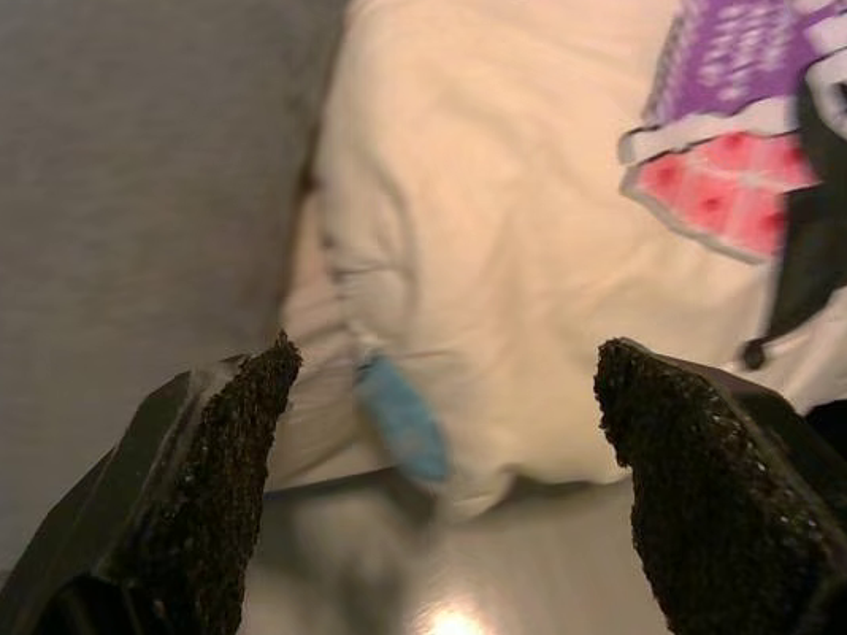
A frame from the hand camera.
- the small blue tag at pixel x=400, y=419 len (mm): 75
- the small blue tag at pixel x=400, y=419 camera depth (mm): 320
